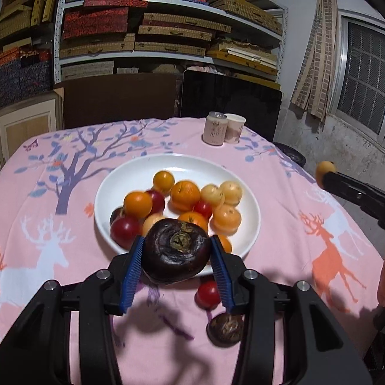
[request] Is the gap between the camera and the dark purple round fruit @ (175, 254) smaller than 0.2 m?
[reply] yes
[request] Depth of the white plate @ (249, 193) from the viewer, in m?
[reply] 0.313 m
